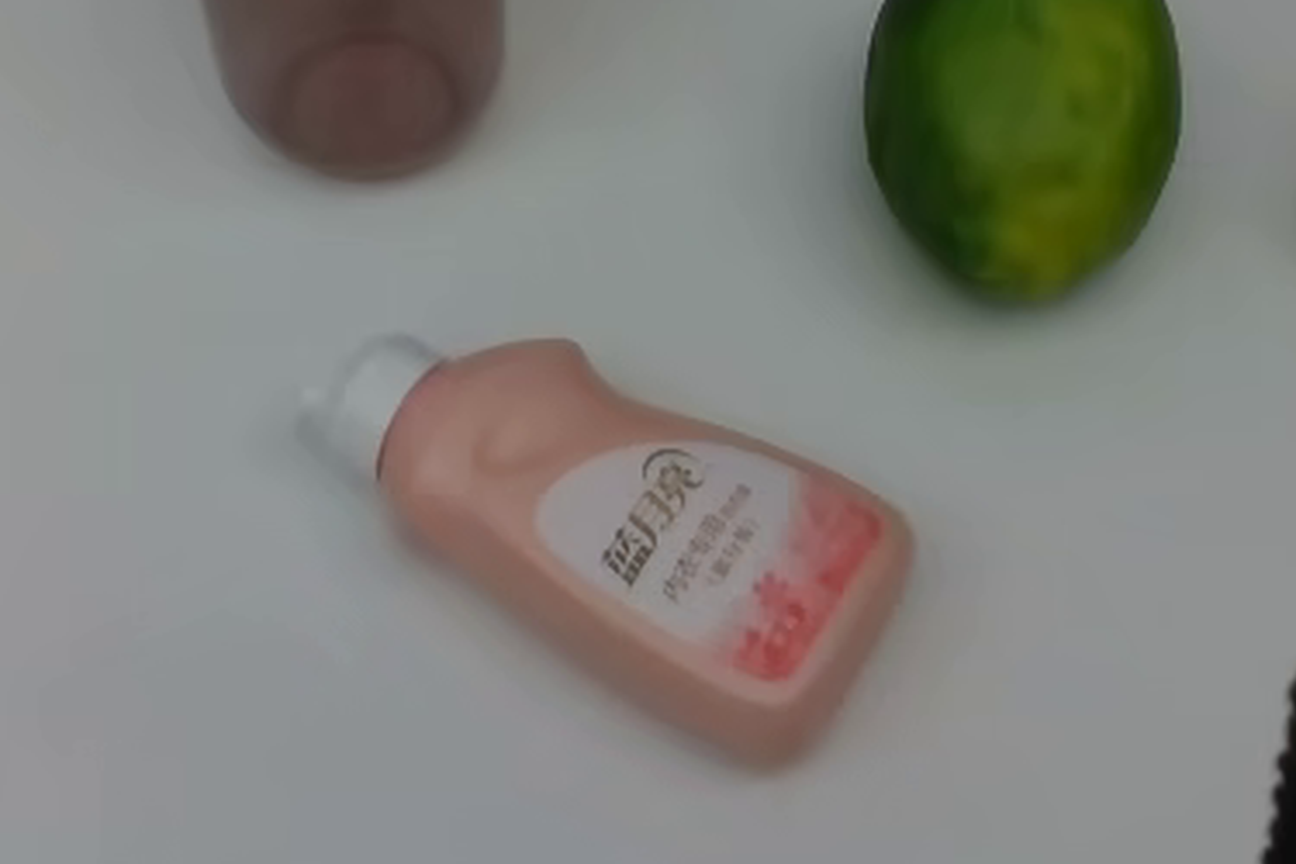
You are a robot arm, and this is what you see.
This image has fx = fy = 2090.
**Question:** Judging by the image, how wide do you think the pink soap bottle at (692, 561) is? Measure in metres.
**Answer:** Approximately 0.046 m.

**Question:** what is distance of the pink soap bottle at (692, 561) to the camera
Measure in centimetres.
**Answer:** Approximately 37.4 cm.

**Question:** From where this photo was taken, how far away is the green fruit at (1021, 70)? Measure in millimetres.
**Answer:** Approximately 410 mm.

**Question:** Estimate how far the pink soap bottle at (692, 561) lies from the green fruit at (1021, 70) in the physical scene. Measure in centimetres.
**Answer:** Approximately 11.8 cm.

